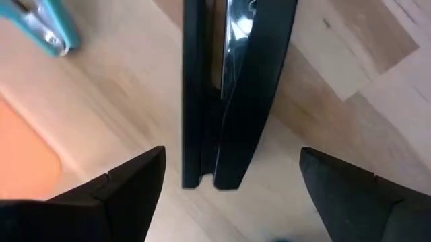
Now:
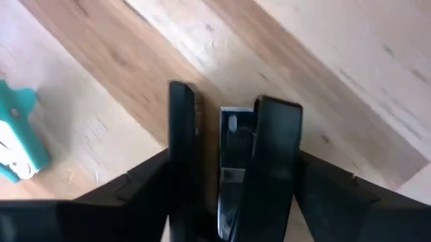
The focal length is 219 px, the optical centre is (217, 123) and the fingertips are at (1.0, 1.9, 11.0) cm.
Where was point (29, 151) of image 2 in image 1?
[63, 27]
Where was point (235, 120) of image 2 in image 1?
out of view
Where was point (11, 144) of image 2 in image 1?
[48, 21]
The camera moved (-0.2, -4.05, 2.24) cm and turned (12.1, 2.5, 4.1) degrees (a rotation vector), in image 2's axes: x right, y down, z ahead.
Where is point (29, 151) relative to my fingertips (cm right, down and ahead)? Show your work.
Same point in image 1: (63, 27)
Lens distortion: small
Without the rotation = (63, 27) rotated by (-12.1, -2.5, -4.1) degrees = (54, 87)
Disparity in y = 87 − 151 = -64 px
Pixels from centre = 87 − 123 = -36 px
Depth = (focal length × move down − pixels from centre × move ahead) ÷ disparity = (219 × (-4.05) − (-36) × 2.24) ÷ (-64) = (-886.95 − (-80.64)) ÷ (-64) = -806.31 ÷ (-64) = 12.6 cm
Right of the camera ≈ -11.0 cm
Down from the camera ≈ 1.7 cm
Offset = (right, down, depth) − fingertips = (-11.0, 1.7, 12.6) − (1.0, 1.9, 11.0) = (-12.0, -0.2, 1.6) cm
Would closing now pinch that exact spot? no
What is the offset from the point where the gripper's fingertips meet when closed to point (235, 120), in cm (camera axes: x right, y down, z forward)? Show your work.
Same point in image 1: out of view, so can't triangulate
Estimated depth ≈ 9.1 cm
Right of the camera = (x − centre x) × depth ÷ focal length = (235 − 217) × 9.1 ÷ 219 = 0.7 cm
Down from the camera = (y − centre y) × depth ÷ focal length = (120 − 123) × 9.1 ÷ 219 = -0.1 cm
Offset = (right, down, depth) − fingertips = (0.7, -0.1, 9.1) − (1.0, 1.9, 11.0) = (-0.3, -2.0, -1.9) cm
Would closing now pinch that exact spot? no
